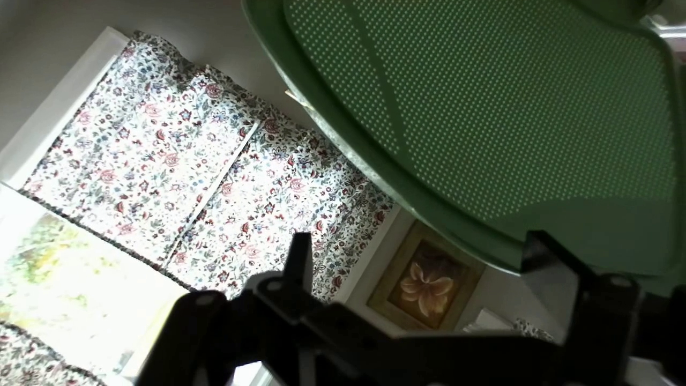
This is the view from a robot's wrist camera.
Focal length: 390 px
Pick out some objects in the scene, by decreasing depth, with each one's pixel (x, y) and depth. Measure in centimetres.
framed flower picture: [429, 282], 141.3 cm
floral window curtain: [169, 161], 140.8 cm
floral window curtain: [25, 359], 125.7 cm

